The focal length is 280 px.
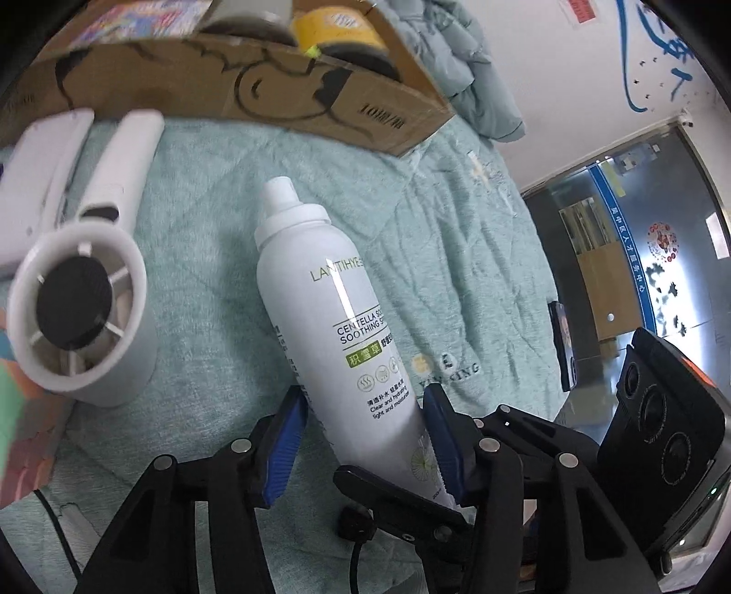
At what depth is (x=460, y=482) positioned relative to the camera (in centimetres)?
6.9

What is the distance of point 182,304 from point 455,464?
13.6cm

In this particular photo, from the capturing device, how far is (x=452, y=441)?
85 millimetres

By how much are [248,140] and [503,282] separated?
313 mm

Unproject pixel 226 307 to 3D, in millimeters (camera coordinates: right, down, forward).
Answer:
(-71, -5, 132)

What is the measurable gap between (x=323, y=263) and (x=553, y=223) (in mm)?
2672

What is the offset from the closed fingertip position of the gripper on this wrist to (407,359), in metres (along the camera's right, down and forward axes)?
(0.030, -0.005, 0.067)

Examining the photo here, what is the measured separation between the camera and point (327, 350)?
0.343ft

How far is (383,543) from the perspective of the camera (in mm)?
144

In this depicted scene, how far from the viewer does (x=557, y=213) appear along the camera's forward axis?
1.954 metres

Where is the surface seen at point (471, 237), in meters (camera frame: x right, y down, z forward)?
(0.114, -0.085, 0.279)

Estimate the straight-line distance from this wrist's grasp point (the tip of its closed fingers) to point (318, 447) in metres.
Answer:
0.046

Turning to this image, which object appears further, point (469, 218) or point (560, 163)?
point (560, 163)

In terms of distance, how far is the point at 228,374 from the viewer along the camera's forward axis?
0.408ft

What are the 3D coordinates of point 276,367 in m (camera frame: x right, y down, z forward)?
(-0.046, 0.026, 0.140)

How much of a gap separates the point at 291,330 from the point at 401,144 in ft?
0.733

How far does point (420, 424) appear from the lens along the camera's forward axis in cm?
11.8

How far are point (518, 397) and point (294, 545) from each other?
27.8cm

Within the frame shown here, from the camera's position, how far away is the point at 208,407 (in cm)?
11.4

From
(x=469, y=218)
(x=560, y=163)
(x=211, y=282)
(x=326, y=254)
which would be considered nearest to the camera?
(x=326, y=254)

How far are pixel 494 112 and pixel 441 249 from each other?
0.442 metres

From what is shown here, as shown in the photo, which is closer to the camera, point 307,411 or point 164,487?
point 164,487

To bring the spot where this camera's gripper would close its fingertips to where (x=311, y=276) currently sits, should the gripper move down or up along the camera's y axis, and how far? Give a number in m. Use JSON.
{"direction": "up", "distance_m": 0.050}

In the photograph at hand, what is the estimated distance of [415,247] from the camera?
0.767 feet

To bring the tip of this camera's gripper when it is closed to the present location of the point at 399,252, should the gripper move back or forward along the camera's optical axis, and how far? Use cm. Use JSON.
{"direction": "forward", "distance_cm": 8.9}

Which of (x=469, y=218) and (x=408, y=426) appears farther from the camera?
(x=469, y=218)

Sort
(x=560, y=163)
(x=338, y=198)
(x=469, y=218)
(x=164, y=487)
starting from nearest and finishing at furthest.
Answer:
(x=164, y=487), (x=338, y=198), (x=469, y=218), (x=560, y=163)
